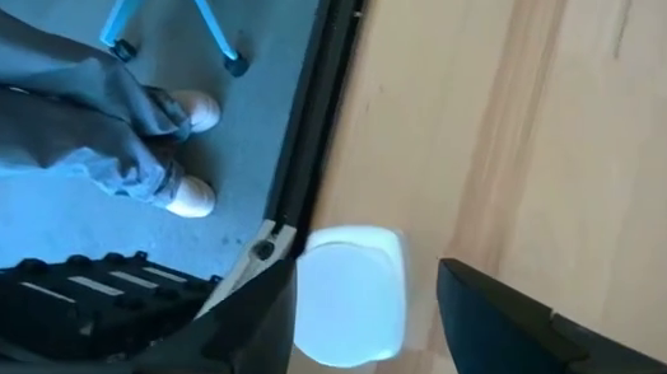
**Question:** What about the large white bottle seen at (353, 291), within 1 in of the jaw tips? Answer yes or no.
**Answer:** Yes

